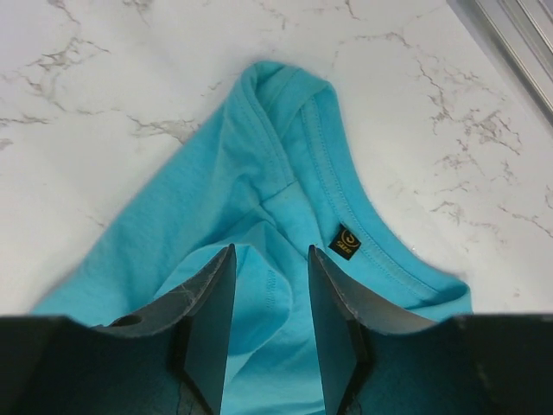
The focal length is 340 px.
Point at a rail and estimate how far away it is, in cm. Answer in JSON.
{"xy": [518, 34], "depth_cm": 19.8}
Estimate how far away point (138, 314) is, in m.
0.079
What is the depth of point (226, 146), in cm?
19.4
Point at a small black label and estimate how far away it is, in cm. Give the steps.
Pixel: (345, 242)
Edge pixels: (335, 236), (356, 251)
Span in the image = √((356 - 335)² + (251 - 236)²) = 26 px
Physical span ≈ 1.6 cm
Depth = focal length · physical span / span in the image = 340 · 1.6 / 26 = 20.9 cm
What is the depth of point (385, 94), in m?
0.201
